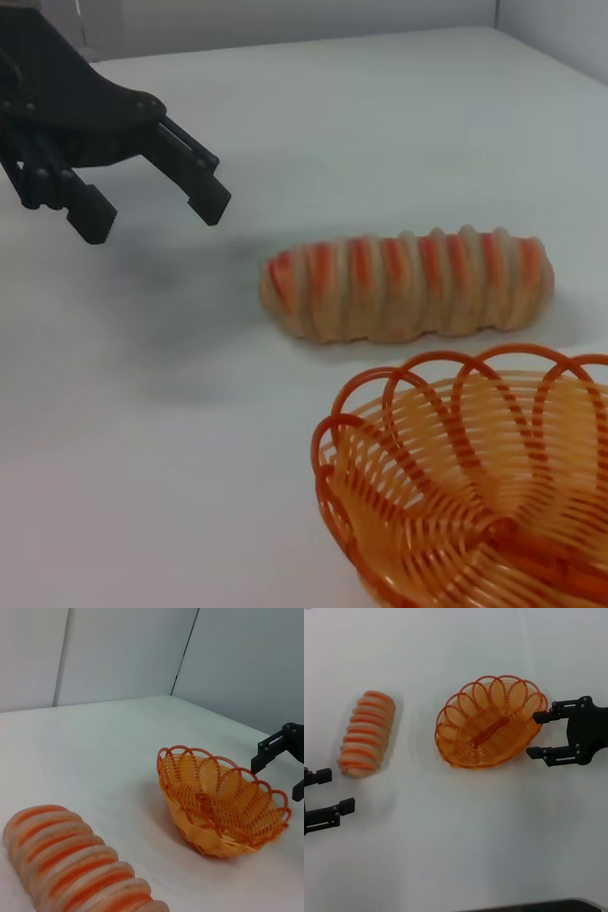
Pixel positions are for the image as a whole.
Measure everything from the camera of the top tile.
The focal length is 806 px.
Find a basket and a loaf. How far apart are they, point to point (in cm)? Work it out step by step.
Basket: pixel (569, 489), depth ≈ 31.6 cm
Loaf: pixel (409, 286), depth ≈ 38.4 cm
Difference in the image plane ≈ 10.0 cm
Depth difference = 38.4 - 31.6 = 6.8 cm
Total distance = sqrt(difference in the image plane^2 + depth difference^2) = sqrt(10.0^2 + 6.8^2) = 12.1 cm
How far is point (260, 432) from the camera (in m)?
0.356
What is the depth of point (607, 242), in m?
0.507
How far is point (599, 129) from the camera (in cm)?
67.5
